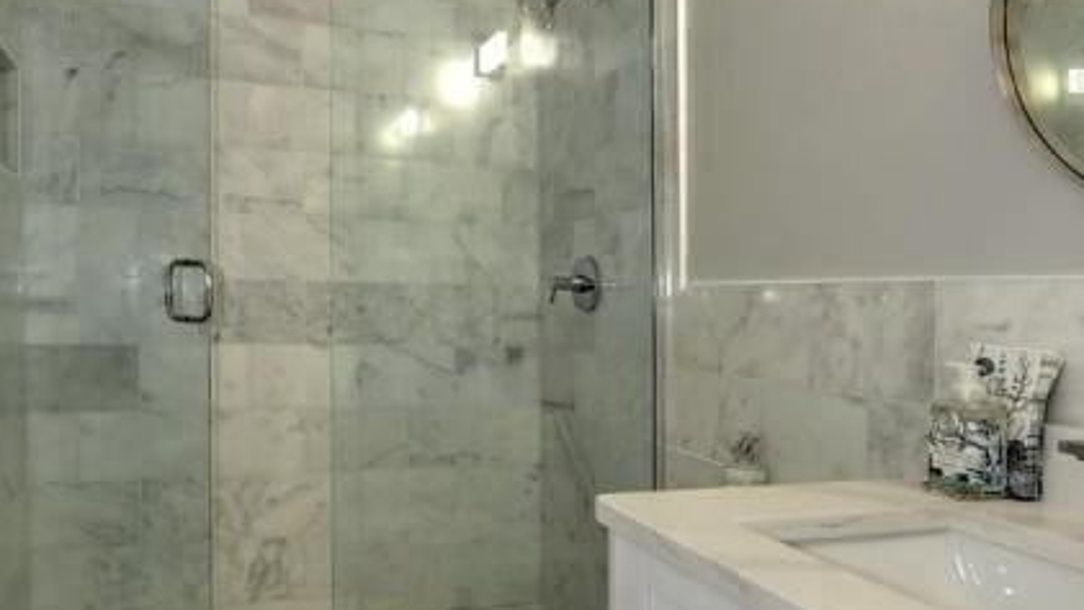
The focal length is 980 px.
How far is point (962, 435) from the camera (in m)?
1.357
